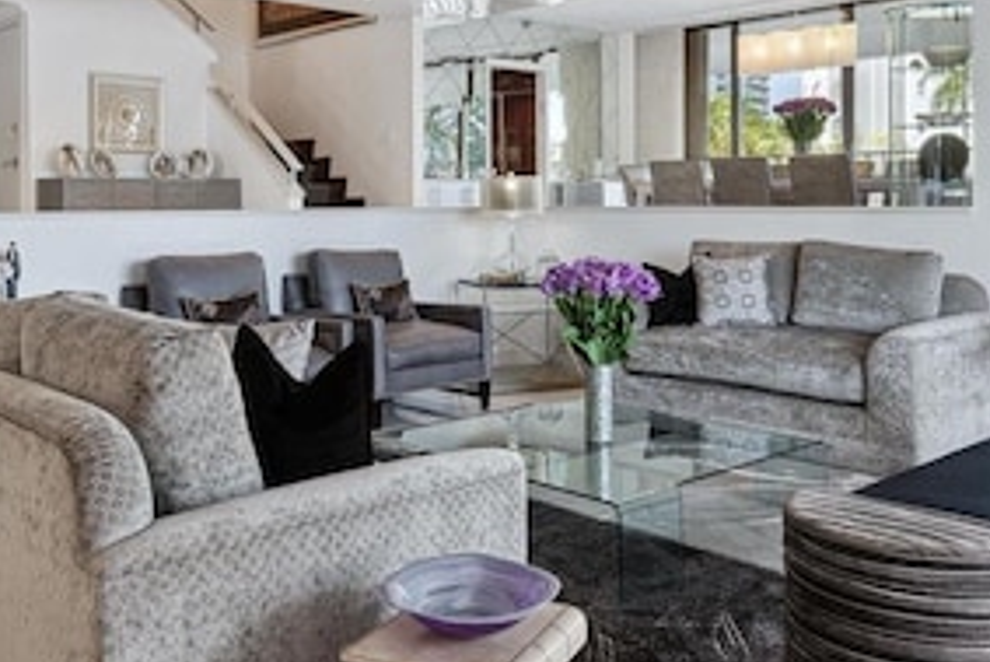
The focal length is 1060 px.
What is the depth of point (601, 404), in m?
3.482
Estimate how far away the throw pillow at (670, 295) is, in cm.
542.6
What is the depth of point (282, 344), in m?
3.245
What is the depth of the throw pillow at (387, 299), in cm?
601.6
